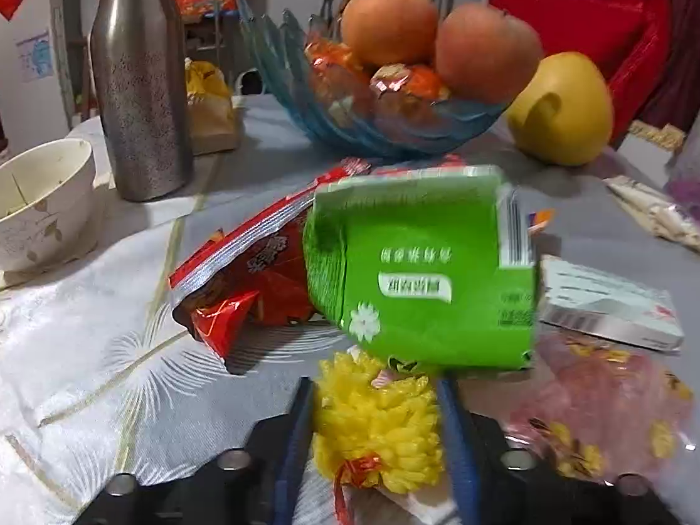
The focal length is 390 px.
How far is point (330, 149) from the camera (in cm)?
32.5
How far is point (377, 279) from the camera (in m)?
0.124
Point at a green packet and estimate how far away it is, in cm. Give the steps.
Location: (420, 263)
Edges: (307, 272), (534, 265)
Span in the image = √((534 - 307)² + (272 - 265)²) = 227 px
Physical span ≈ 7.6 cm
Distance = focal length · physical span / span in the image = 390 · 7.6 / 227 = 13.1 cm
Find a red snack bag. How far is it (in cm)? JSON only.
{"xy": [246, 275], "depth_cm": 16.1}
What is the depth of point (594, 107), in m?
0.318
